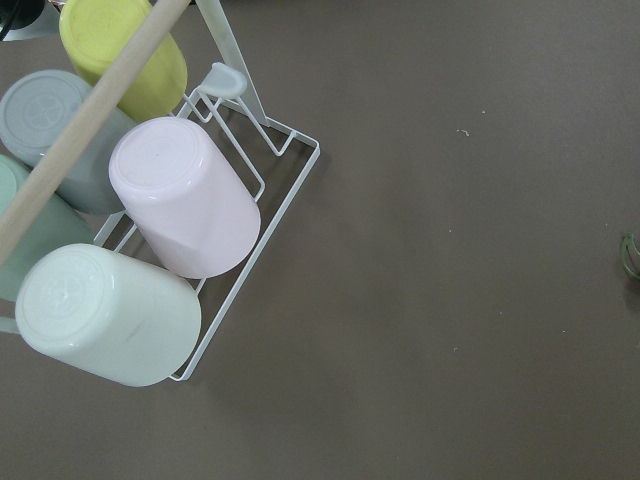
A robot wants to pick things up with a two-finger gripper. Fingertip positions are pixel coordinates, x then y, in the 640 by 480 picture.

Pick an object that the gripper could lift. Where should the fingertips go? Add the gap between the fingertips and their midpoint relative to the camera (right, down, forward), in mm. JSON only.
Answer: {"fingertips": [[195, 124], [269, 91]], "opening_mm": 49, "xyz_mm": [-54, -82, 284]}

